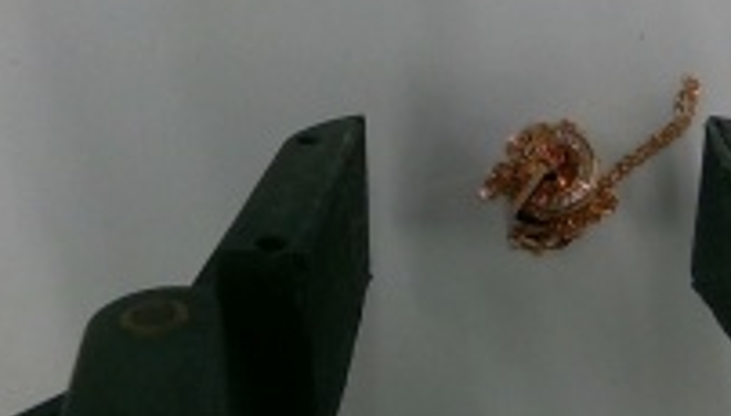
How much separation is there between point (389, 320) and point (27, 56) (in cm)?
6.6

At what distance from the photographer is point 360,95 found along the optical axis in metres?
0.115

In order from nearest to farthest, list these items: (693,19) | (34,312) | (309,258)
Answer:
(309,258), (693,19), (34,312)

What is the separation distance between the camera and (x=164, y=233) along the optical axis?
0.123m

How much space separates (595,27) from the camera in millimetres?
109

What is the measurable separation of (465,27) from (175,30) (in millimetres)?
42

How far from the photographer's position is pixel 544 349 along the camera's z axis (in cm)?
12.1

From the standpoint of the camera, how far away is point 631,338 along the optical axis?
0.119 m

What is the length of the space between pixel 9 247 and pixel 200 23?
0.045 metres

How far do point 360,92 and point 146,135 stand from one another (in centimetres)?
3.2

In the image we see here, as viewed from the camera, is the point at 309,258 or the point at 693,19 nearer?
the point at 309,258

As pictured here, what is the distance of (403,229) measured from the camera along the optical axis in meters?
0.119

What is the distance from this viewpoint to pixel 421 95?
0.114 m

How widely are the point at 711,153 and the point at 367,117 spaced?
0.049 meters

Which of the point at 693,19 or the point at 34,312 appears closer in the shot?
the point at 693,19

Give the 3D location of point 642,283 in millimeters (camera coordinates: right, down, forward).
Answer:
(42, 12, 117)

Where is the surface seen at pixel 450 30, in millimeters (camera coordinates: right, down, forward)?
(12, -26, 111)

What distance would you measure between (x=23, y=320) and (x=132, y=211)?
2.4cm

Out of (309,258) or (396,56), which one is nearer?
(309,258)

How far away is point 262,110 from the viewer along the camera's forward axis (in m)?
0.117

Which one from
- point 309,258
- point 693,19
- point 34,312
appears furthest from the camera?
point 34,312

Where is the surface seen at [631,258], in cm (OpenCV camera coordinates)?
(4.0, 0.8, 11.6)

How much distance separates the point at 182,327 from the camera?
0.067m
